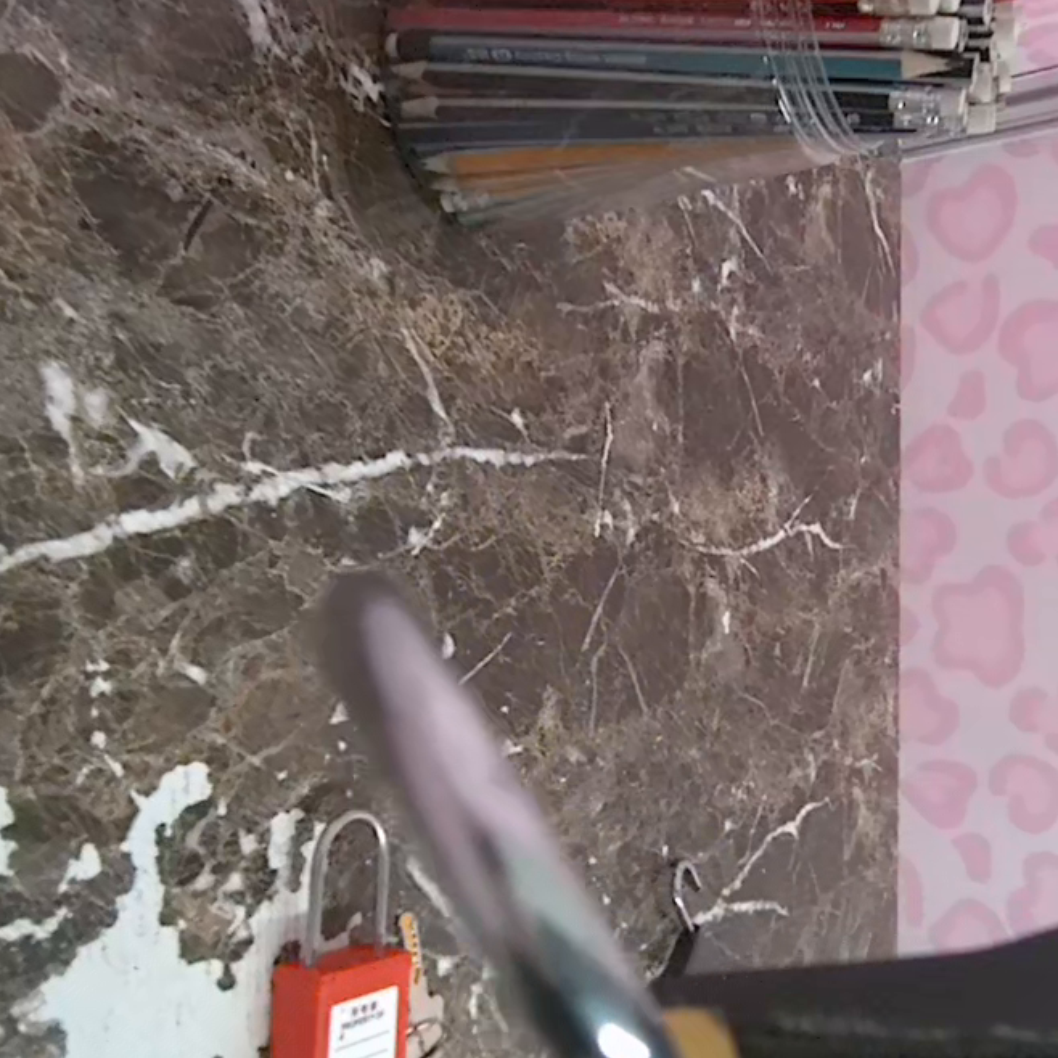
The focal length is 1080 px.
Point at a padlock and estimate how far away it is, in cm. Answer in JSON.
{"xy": [344, 992], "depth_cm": 31.4}
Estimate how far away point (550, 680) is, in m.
0.44
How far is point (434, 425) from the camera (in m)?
0.38
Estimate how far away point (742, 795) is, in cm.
58.9
